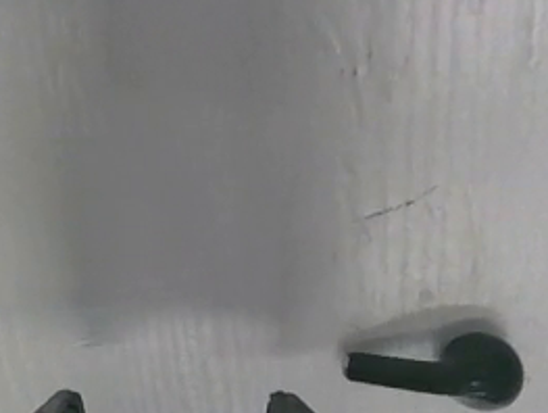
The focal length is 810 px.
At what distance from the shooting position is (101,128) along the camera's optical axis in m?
0.144

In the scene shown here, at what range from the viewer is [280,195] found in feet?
0.491

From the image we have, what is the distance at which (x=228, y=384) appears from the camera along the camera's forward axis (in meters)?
0.165

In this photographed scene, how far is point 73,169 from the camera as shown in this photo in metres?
0.147

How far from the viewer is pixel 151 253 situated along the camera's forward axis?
15.3 cm

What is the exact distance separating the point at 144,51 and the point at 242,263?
4.3 centimetres

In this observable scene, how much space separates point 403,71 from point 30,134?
66 millimetres

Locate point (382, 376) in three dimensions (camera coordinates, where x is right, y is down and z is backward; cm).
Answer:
(2.1, 3.4, -16.0)

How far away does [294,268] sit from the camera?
15.5cm

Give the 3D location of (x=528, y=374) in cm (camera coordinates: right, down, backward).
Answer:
(5.1, 3.4, -16.5)

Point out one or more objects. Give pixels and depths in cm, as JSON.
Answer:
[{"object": "single black earbud", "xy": [444, 368], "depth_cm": 15.8}]

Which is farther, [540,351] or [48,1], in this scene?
[540,351]

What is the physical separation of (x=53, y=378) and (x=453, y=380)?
8.1 centimetres

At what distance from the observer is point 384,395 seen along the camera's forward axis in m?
0.166

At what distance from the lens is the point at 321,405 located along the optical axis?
16.7cm

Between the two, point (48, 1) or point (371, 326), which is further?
point (371, 326)
